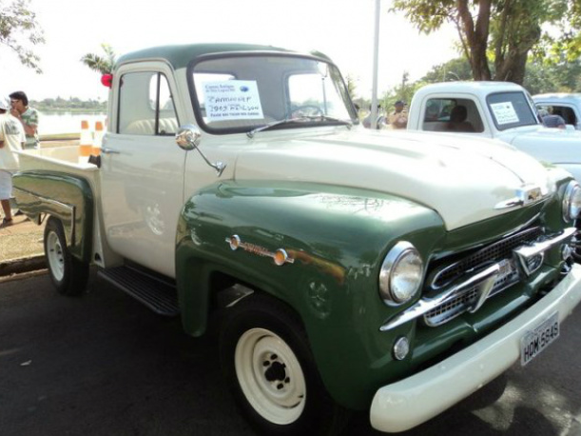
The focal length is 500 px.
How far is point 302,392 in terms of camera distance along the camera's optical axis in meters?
2.25

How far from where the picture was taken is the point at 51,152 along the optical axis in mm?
5358

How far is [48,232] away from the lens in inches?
180

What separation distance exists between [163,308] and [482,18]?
8.55m

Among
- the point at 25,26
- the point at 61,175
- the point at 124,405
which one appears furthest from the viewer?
the point at 25,26

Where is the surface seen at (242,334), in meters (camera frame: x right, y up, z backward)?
(-0.23, -0.56, -2.40)

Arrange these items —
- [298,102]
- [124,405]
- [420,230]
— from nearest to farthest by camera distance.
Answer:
[420,230], [124,405], [298,102]

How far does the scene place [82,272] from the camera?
14.2 feet

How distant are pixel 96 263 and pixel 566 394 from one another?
342 cm

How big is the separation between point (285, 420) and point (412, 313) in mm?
900

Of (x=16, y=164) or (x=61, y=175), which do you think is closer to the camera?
(x=61, y=175)

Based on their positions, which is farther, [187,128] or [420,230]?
[187,128]

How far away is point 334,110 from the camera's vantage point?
12.0 ft

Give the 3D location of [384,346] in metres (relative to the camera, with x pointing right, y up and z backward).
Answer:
(0.35, -0.48, -1.87)

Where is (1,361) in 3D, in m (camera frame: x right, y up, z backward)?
(-1.97, -0.97, -3.35)

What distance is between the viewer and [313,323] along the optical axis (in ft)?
6.29

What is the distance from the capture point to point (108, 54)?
38.7m

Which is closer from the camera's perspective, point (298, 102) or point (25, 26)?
point (298, 102)

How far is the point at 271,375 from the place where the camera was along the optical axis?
2415 millimetres

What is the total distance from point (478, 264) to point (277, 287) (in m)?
0.98

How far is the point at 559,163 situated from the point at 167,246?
13.0 feet

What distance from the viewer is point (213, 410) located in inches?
109

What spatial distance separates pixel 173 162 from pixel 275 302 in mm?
1318
